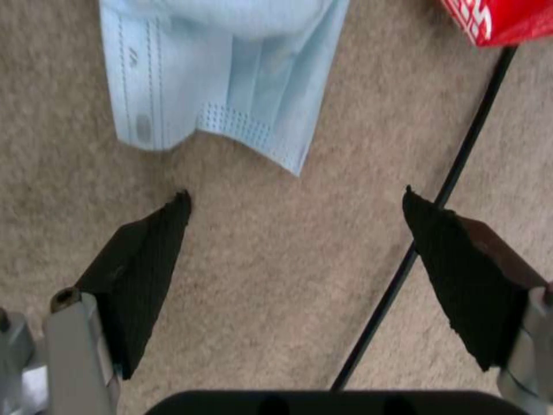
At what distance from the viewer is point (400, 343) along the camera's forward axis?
8.66 inches

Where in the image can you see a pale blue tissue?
(219, 69)

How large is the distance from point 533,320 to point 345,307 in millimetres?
122

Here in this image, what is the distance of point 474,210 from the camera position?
0.21 meters

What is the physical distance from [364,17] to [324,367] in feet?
0.54

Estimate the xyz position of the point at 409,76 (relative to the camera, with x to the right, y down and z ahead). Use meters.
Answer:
(0.076, -0.056, 0.158)

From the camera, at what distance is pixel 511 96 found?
7.79 inches

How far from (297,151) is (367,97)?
0.05 metres

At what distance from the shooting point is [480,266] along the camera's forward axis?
0.286 ft

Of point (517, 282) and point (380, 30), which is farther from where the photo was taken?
point (380, 30)

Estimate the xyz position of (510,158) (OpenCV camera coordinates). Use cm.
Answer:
(17.8, -2.9, 21.2)

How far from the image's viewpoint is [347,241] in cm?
17.7

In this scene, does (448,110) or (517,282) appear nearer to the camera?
(517,282)

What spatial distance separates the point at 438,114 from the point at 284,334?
0.14m

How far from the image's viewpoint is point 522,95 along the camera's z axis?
0.662 ft

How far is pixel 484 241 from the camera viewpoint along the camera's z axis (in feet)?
0.30

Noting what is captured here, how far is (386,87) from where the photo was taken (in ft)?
0.51
